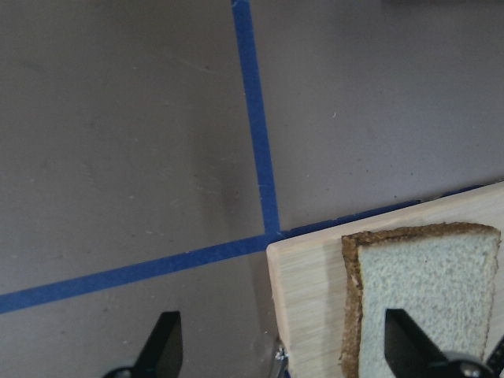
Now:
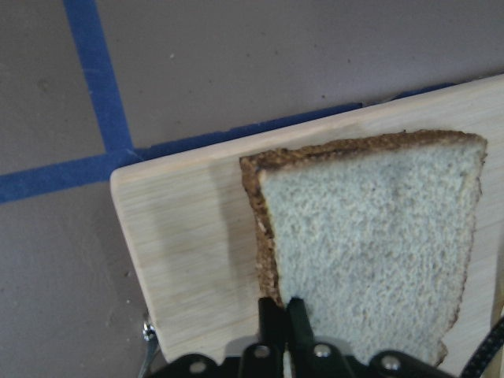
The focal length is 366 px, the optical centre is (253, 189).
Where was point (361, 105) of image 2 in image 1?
[419, 201]
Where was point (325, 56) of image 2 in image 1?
[397, 171]
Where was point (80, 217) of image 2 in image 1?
[245, 274]
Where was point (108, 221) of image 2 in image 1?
[261, 277]
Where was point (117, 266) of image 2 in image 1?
[263, 307]
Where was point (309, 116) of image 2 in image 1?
[386, 209]
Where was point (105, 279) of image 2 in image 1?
[254, 316]
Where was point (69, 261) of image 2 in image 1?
[235, 303]
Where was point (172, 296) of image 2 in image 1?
[300, 329]
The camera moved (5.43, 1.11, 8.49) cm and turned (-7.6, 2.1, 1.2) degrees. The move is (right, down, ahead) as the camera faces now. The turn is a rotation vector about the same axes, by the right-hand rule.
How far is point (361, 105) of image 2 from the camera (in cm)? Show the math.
In image 1: (419, 201)
Lens distortion: small
Without the rotation = (419, 201) rotated by (7.6, -2.1, -1.2) degrees = (404, 149)
Shift in y = 149 − 105 = 44 px
Pixels from centre = 149 − 189 = -40 px
Depth = (focal length × move down − pixels from centre × move ahead) ÷ shift = (366 × 1.11 − (-40) × 8.49) ÷ 44 = (406.26 − (-339.6)) ÷ 44 = 745.86 ÷ 44 = 17.0 cm
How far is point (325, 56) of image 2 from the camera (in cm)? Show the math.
In image 1: (397, 171)
Lens distortion: small
Without the rotation = (397, 171) rotated by (7.6, -2.1, -1.2) degrees = (383, 119)
Shift in y = 119 − 56 = 63 px
Pixels from centre = 119 − 189 = -70 px
Depth = (focal length × move down − pixels from centre × move ahead) ÷ shift = (366 × 1.11 − (-70) × 8.49) ÷ 63 = (406.26 − (-594.3)) ÷ 63 = 1000.56 ÷ 63 = 15.9 cm
